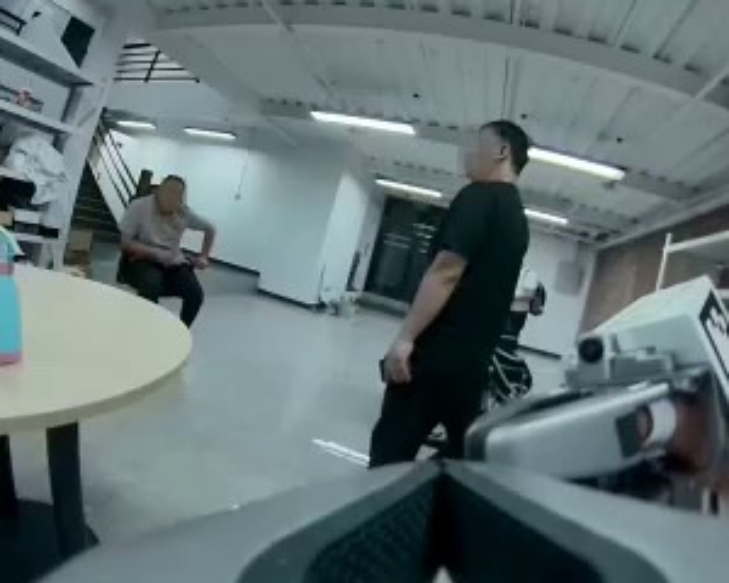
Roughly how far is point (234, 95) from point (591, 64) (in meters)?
4.324

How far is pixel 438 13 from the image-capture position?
2.226 metres

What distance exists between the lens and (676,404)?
140 millimetres

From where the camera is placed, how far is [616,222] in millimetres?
4359

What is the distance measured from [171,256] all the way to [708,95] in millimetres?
4024

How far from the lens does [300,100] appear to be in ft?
15.231

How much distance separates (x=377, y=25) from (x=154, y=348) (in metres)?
2.689

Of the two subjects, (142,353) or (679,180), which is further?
(679,180)

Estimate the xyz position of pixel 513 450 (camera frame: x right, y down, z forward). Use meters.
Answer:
(0.057, 0.064, 0.130)

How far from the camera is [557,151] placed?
120.46 inches

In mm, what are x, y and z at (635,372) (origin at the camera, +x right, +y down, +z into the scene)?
(147, 47, 166)

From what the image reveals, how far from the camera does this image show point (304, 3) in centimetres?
254.8

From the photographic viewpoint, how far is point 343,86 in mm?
3893

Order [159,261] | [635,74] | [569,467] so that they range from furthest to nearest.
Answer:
[159,261] > [635,74] > [569,467]

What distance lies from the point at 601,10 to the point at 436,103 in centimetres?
221.2

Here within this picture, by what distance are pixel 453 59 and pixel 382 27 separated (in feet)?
2.522

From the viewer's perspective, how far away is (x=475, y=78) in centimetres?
296.6

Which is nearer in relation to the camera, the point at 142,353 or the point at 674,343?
the point at 674,343

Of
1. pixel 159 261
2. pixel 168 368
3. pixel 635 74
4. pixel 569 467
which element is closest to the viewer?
pixel 569 467

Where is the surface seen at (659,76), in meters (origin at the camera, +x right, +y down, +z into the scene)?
(1.950, -1.488, 1.763)

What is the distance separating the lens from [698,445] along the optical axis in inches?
5.41

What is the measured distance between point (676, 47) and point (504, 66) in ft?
4.538
